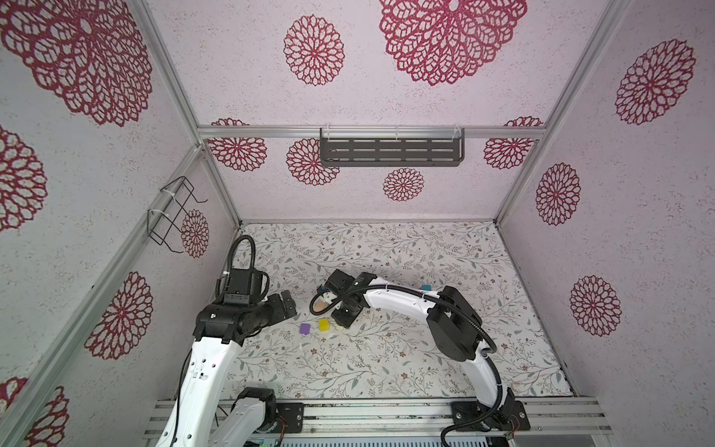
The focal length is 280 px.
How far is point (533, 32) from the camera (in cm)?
75.3
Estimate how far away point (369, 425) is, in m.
0.747
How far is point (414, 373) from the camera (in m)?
0.833
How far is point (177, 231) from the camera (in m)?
0.801
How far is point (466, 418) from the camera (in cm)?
74.8
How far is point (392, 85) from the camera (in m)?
0.856
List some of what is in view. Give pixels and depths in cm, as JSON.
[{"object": "yellow-green wood cube", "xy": [324, 325], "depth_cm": 91.9}, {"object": "aluminium base rail", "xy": [300, 418], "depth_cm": 74.7}]
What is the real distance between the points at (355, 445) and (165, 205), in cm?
82.5
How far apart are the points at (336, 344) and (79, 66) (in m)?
0.902
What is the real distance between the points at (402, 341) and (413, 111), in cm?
75.4
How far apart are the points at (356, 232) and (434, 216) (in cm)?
37.1
